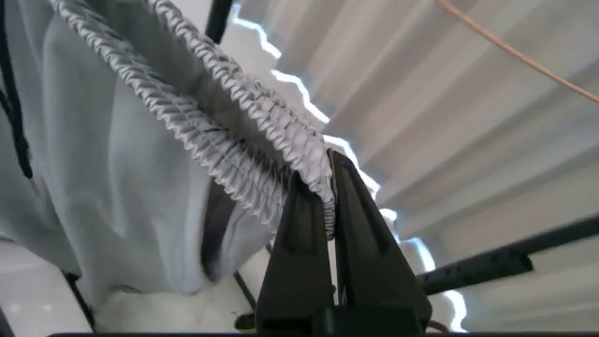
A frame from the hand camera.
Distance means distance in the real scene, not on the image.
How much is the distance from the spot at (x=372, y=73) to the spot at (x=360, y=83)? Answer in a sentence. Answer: distance from the spot at (x=372, y=73) to the spot at (x=360, y=83) is roughly 0.06 meters
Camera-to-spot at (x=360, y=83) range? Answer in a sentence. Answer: Along the camera's viewing axis, the spot at (x=360, y=83) is 1.24 meters out.
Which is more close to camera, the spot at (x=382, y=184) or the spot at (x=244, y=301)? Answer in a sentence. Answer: Comparing the spot at (x=382, y=184) and the spot at (x=244, y=301), the smaller distance from the camera belongs to the spot at (x=244, y=301).
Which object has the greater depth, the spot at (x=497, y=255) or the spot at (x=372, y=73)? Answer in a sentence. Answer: Of the spot at (x=497, y=255) and the spot at (x=372, y=73), the more distant from the viewpoint is the spot at (x=372, y=73).
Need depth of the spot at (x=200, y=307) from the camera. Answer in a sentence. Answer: The spot at (x=200, y=307) is at a depth of 0.87 meters.
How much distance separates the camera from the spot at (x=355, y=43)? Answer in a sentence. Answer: The range from the camera to the spot at (x=355, y=43) is 1.24 meters.
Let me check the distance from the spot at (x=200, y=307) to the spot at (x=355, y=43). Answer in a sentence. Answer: The real-world distance between the spot at (x=200, y=307) and the spot at (x=355, y=43) is approximately 1.11 meters.
